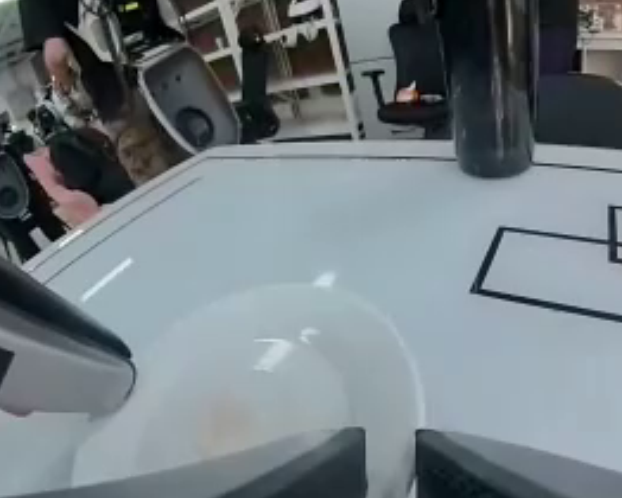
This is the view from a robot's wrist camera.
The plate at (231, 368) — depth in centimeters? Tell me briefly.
14.6 cm.
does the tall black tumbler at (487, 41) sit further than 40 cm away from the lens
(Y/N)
N
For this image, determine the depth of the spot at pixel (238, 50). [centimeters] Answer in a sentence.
I'd say 284.8 cm.
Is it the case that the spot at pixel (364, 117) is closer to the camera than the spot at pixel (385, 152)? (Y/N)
N
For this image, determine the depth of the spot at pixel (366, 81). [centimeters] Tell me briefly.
Somewhere near 253.3 cm.
